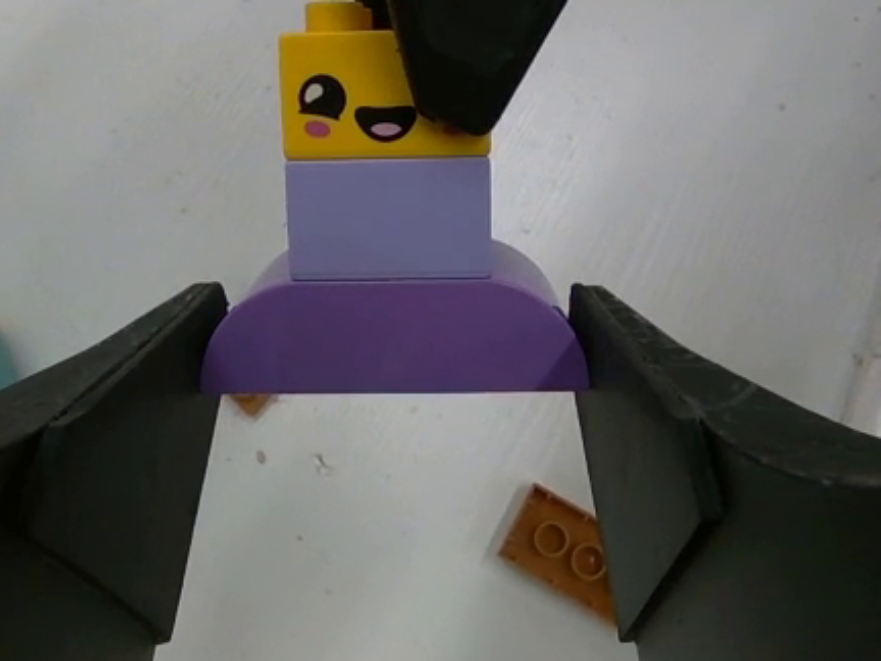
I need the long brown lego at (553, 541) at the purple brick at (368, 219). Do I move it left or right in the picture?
Left.
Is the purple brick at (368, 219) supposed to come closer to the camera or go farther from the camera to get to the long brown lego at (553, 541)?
Farther.
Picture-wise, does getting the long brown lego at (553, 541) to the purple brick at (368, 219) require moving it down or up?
Up.
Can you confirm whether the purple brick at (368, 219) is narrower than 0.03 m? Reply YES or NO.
YES.
